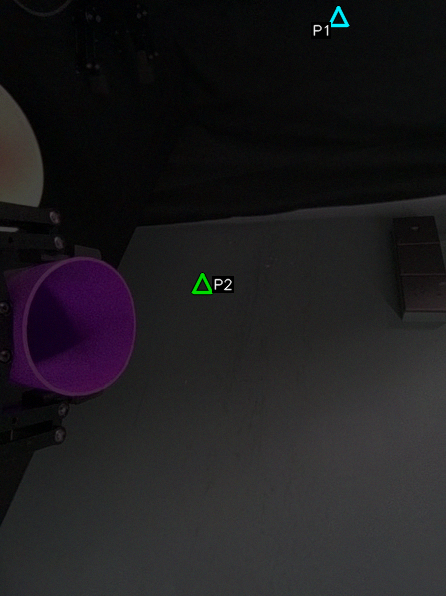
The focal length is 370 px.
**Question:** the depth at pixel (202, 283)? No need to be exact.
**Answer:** 924 mm

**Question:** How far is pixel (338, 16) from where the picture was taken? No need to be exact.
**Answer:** 707 mm

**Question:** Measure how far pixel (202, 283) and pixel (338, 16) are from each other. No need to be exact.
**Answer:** 622 mm

